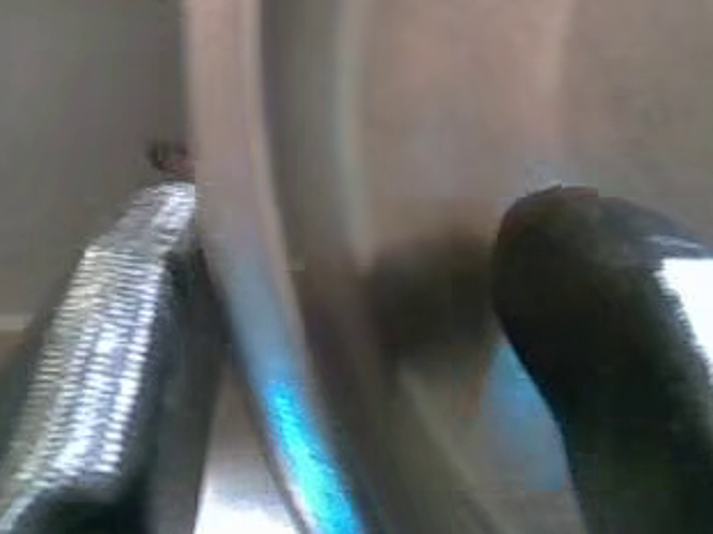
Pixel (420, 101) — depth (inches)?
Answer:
I'd estimate 4.2 in.
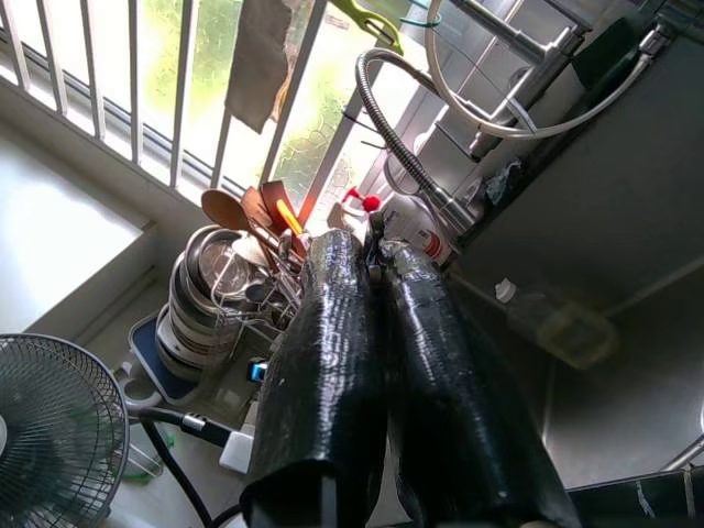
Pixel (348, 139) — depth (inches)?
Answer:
I'd estimate 30.2 in.
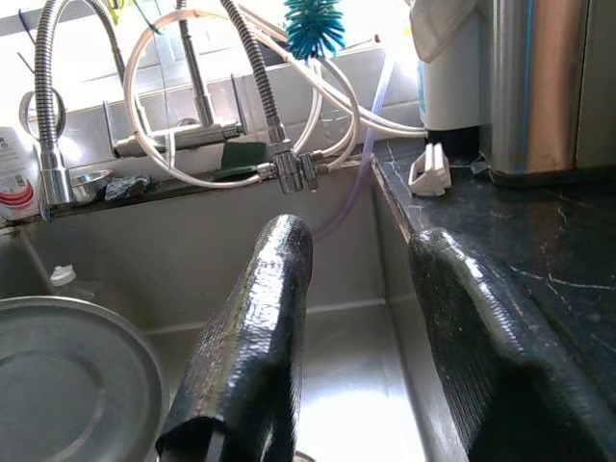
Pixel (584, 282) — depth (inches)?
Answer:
I'd estimate 7.5 in.
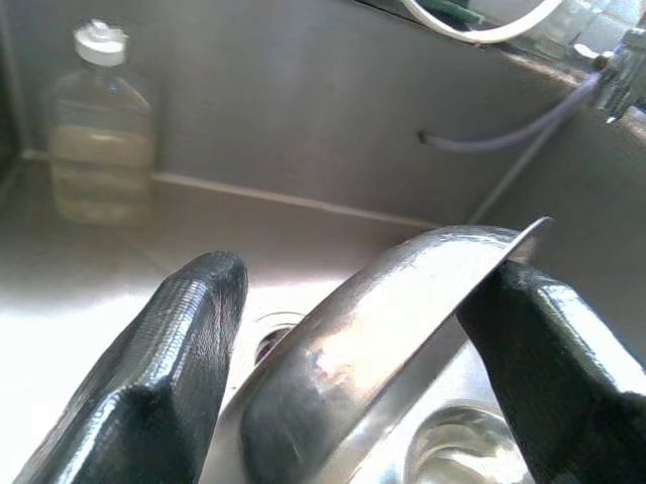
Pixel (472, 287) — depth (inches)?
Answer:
I'd estimate 2.9 in.
